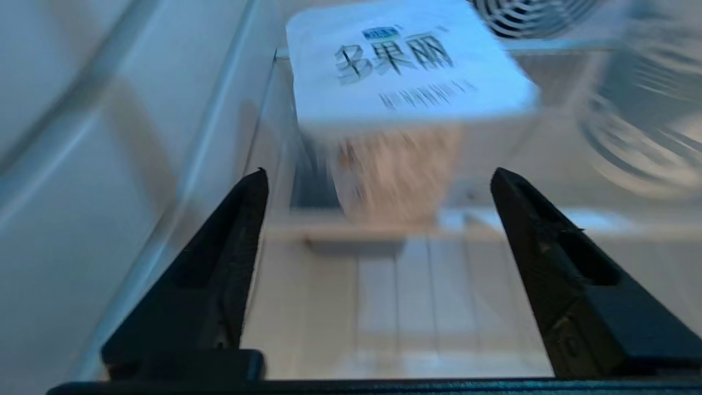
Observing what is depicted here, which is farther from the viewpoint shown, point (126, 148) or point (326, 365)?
point (326, 365)

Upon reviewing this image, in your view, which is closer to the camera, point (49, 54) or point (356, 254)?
point (49, 54)

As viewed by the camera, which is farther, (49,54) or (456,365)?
(456,365)

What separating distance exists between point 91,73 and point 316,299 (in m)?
0.23

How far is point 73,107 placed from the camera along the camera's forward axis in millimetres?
85

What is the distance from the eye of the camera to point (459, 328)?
26.5 centimetres

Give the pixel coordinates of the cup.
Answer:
[409,105]

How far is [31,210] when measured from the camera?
0.08 metres

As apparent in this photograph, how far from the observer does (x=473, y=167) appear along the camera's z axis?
0.32 m

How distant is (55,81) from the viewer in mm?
80

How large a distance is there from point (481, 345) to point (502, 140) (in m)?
0.16

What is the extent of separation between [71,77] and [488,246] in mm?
289

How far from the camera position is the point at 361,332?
27.0 centimetres

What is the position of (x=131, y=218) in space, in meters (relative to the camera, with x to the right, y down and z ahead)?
(-0.064, 0.006, 0.103)

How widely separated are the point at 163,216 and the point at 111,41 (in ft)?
0.17

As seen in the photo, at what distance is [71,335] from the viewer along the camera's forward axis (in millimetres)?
87

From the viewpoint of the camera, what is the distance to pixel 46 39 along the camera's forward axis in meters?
0.08

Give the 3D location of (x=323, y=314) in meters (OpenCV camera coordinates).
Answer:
(-0.022, 0.091, 0.279)
